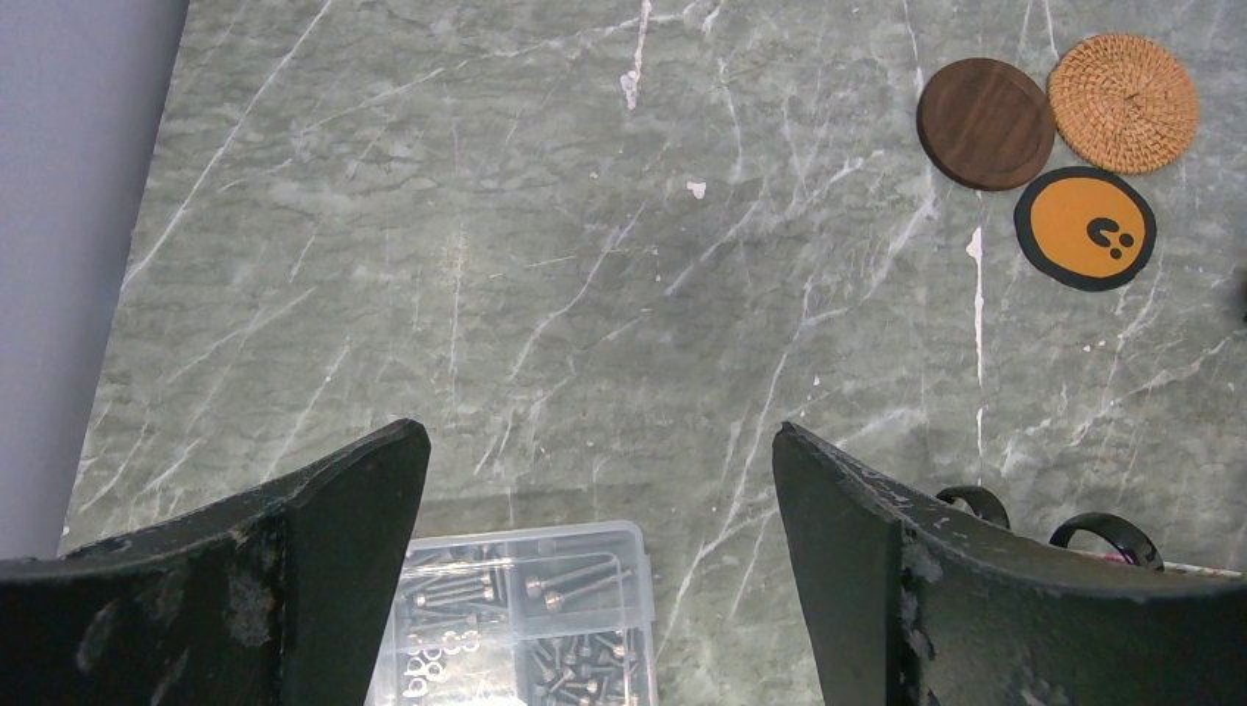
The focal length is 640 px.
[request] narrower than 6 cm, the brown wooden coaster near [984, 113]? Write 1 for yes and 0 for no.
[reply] 0
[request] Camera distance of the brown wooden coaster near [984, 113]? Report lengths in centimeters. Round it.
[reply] 40
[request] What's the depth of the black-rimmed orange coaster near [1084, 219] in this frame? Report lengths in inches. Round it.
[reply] 16
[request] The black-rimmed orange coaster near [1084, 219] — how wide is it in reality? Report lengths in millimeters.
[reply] 90
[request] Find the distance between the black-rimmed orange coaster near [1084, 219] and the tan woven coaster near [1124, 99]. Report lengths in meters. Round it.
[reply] 0.09
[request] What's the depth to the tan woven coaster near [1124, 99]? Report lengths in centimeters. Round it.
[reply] 41
